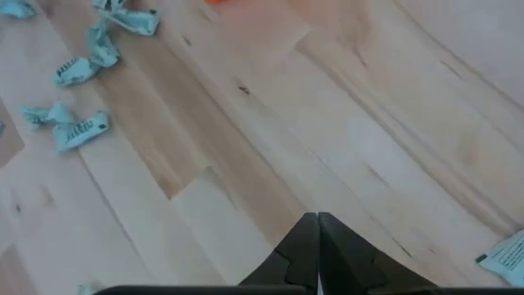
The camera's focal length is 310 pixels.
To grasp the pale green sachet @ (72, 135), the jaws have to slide left.
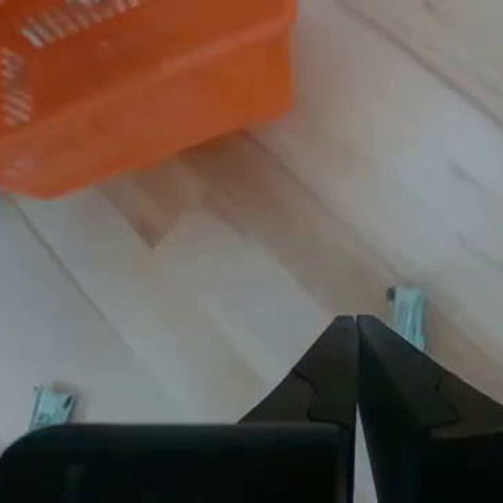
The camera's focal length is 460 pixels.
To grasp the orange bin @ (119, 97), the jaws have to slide left.
